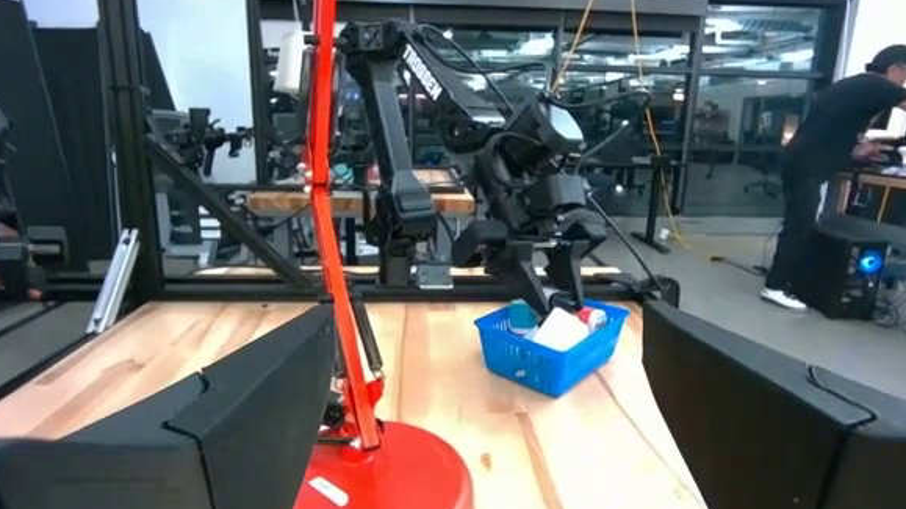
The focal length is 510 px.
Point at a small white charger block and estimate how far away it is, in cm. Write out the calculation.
Position in the image: (560, 332)
Edge pixels: (545, 321), (575, 344)
Size in pixels = √((575 - 545)² + (344 - 321)²) = 38 px
Physical size ≈ 3.7 cm
Depth = focal length · physical size / size in pixels = 510 · 3.7 / 38 = 49.7 cm
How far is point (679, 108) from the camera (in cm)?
475.3
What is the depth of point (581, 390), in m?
0.52
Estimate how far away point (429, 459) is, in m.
0.37
